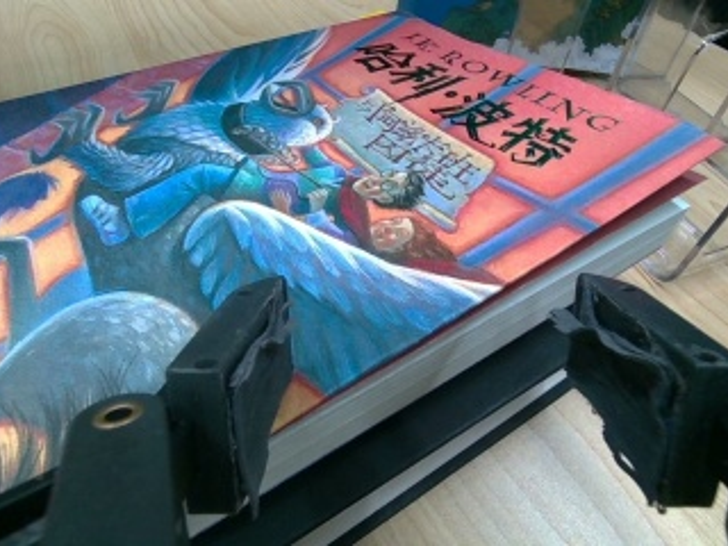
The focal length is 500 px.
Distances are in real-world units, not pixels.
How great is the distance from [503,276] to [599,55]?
29.2 cm

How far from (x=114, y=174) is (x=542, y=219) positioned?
0.436 ft

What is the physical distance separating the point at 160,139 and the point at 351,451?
0.122m

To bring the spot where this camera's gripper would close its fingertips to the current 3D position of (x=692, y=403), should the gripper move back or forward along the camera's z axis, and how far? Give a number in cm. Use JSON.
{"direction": "back", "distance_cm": 4.5}

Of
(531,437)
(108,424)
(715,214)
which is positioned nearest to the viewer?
(108,424)

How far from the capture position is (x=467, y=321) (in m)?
0.129

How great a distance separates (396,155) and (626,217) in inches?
2.95

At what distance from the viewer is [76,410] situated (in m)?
0.110

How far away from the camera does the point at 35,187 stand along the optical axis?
6.12 inches

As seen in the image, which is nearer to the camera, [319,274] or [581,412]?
[319,274]

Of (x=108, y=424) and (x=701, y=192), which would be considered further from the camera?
(x=701, y=192)

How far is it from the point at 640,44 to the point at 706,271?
0.371 feet

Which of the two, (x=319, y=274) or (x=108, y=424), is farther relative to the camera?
(x=319, y=274)

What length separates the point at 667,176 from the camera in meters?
0.140

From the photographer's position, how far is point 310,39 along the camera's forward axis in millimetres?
222

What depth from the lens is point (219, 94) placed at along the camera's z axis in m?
0.193

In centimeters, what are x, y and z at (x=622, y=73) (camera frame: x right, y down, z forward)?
(12.4, -9.6, 23.0)

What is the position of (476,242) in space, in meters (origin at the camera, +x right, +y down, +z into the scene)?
(0.031, -0.008, 0.134)

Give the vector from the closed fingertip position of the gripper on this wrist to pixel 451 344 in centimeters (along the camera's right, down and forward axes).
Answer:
(0.8, 1.0, 1.7)

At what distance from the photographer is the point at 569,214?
13.5 centimetres

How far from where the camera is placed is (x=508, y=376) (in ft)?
0.498

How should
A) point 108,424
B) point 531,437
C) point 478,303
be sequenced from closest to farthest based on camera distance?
point 108,424 → point 478,303 → point 531,437

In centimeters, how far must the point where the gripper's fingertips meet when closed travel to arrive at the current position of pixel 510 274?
2.7

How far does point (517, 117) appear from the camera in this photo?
0.562ft

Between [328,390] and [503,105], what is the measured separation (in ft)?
0.410

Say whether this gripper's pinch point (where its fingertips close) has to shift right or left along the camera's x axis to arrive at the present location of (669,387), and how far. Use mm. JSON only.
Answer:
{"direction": "right", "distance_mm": 30}

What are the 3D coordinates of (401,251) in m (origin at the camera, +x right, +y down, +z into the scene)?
(0.010, -0.006, 0.135)
